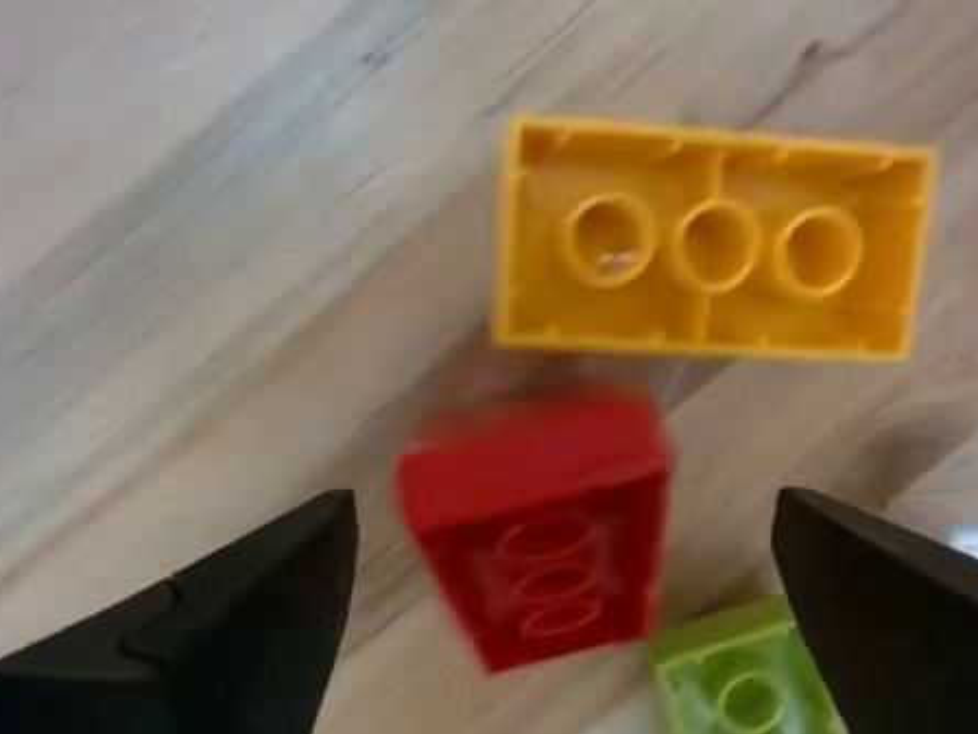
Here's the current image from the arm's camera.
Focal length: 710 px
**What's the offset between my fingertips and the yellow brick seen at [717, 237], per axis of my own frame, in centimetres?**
Shift 2.0 centimetres to the right, 4.2 centimetres up and 0.8 centimetres forward.

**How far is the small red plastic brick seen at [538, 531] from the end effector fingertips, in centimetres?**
1.6 centimetres from the fingertips.

